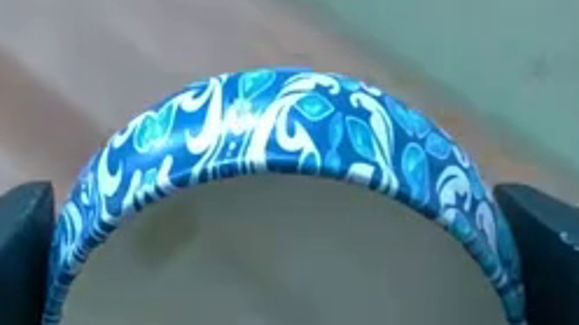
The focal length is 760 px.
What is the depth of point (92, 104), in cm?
38.8
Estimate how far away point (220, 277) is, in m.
0.099
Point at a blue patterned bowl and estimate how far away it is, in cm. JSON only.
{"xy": [269, 281], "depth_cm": 10.0}
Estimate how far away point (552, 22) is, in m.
0.198
